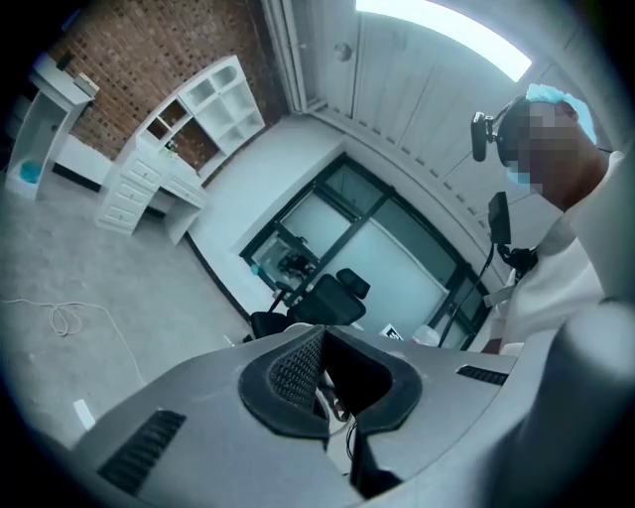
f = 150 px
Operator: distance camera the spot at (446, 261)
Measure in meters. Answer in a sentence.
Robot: In camera coordinates, the spot at (446, 261) has a depth of 1.91 meters.
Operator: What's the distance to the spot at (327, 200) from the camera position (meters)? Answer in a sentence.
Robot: The estimated depth of the spot at (327, 200) from the camera is 2.03 meters.
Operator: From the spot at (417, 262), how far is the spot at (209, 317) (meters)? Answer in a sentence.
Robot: Going straight from the spot at (417, 262) to the spot at (209, 317) covers 2.50 meters.
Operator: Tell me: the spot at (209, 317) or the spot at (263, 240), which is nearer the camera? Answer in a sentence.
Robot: In the comparison between the spot at (209, 317) and the spot at (263, 240), the closer to the camera is the spot at (209, 317).
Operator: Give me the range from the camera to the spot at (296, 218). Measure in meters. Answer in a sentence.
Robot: Along the camera's viewing axis, the spot at (296, 218) is 2.05 meters out.
